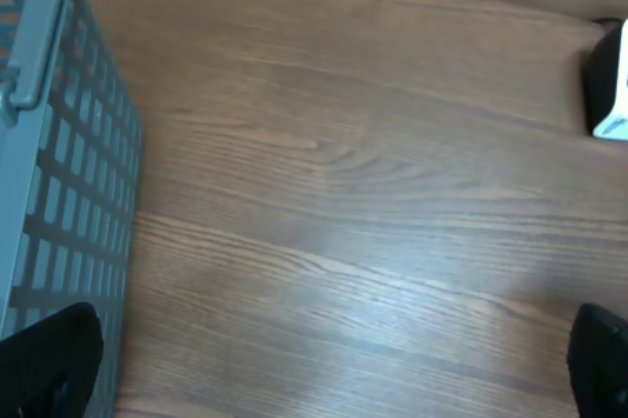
Estimate how much forward motion is left before the fingertips draw level with the grey basket at [14, 130]. 12.5 cm
Side offset from my fingertips to the grey basket at [14, 130]? 14.7 cm to the left
